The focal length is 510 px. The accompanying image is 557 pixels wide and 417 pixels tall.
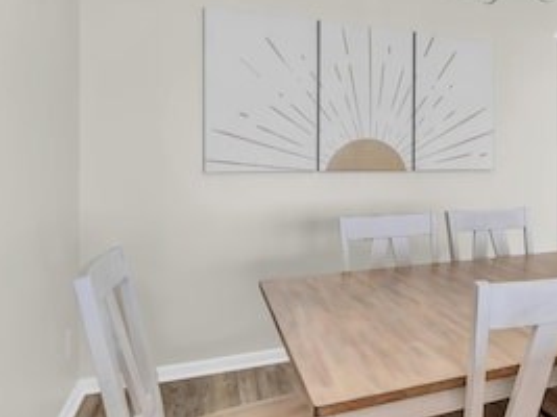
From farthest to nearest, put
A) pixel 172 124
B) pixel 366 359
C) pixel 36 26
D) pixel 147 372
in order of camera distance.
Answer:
pixel 172 124 → pixel 36 26 → pixel 147 372 → pixel 366 359

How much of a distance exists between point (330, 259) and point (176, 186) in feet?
3.03

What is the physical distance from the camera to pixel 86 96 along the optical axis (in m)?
2.81

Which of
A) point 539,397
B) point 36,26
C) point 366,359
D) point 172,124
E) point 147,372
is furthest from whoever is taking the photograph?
point 172,124

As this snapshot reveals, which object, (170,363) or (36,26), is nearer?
(36,26)

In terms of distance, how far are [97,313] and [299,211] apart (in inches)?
73.9

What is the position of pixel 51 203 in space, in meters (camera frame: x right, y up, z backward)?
(-0.84, 0.04, -2.37)

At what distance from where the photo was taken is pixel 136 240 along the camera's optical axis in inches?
114

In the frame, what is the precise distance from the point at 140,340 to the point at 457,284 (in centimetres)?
102

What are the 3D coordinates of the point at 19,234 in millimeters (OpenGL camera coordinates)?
(-796, -68, -2012)

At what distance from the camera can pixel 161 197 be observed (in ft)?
9.52

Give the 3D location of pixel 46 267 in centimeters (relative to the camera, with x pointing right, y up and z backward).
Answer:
(-83, -21, -233)

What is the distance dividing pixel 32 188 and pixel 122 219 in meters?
0.79

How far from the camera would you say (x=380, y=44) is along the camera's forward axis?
116 inches

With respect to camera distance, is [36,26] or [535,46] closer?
[36,26]

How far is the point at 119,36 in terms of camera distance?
280 cm

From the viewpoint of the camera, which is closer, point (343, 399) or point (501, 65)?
point (343, 399)

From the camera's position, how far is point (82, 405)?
9.37ft

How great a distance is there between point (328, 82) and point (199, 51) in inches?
27.3

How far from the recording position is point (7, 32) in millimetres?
1862

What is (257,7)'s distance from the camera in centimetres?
286

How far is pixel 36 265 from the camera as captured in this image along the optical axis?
220 centimetres

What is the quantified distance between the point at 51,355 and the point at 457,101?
243 centimetres
